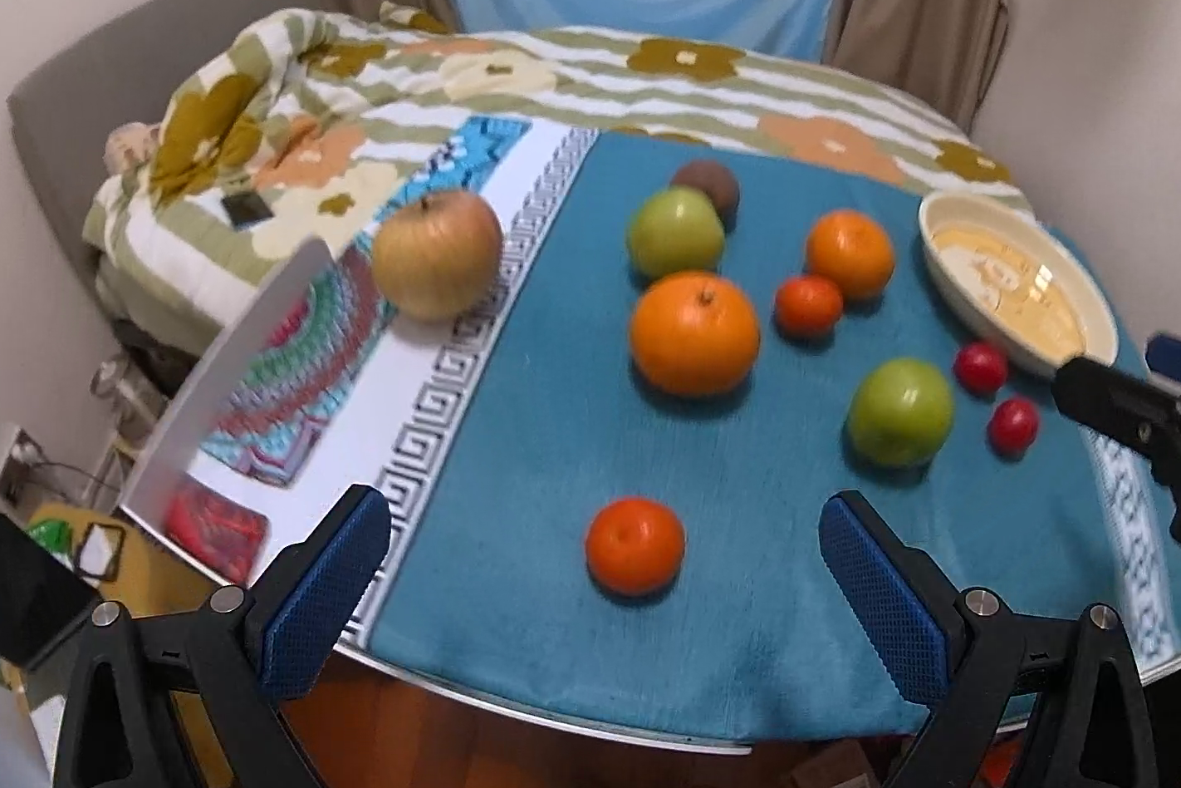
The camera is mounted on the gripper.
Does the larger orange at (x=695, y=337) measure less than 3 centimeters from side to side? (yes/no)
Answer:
No.
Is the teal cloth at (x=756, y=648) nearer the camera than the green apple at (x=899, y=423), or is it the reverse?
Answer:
teal cloth
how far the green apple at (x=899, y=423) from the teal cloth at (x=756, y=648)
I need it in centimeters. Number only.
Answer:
11.2
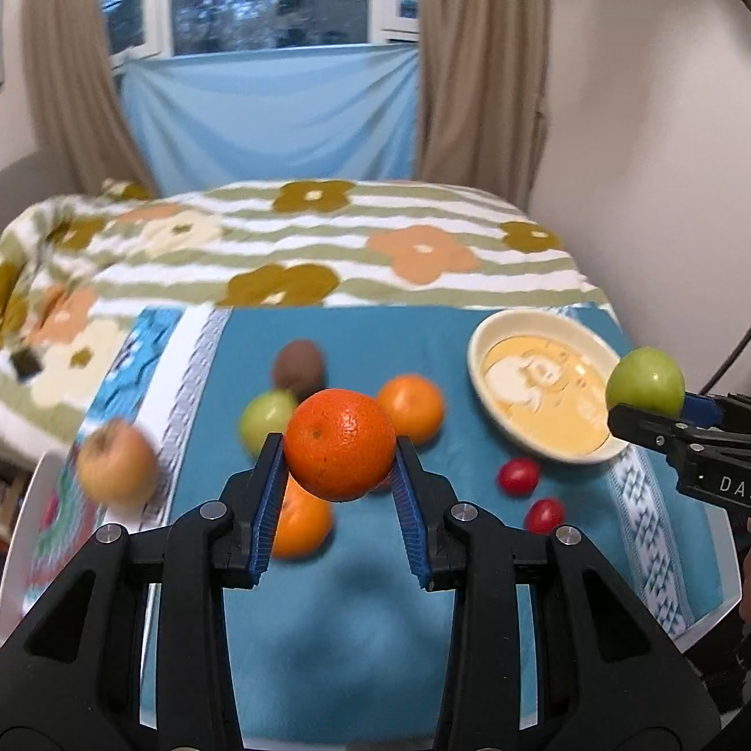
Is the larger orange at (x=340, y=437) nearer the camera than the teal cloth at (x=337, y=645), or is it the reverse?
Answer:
larger orange
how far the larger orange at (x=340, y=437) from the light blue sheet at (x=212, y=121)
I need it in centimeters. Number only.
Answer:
161.4
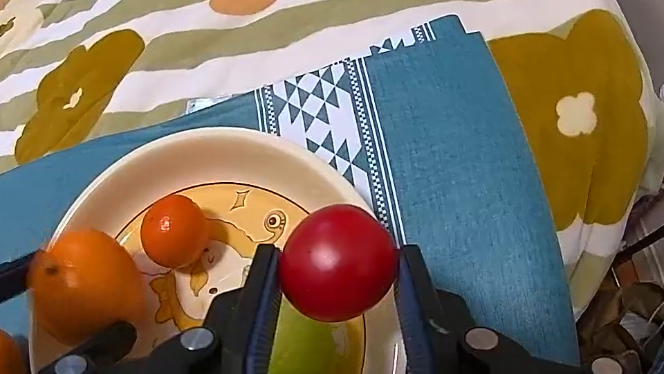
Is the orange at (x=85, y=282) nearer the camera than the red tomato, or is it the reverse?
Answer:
red tomato
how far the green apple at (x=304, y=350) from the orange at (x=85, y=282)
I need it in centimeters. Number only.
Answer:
10.3
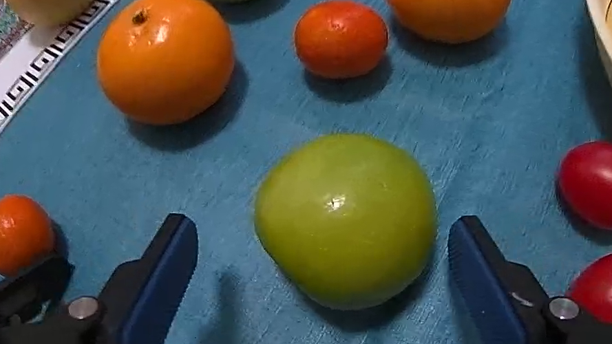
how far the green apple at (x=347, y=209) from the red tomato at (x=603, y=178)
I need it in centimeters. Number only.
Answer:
8.7
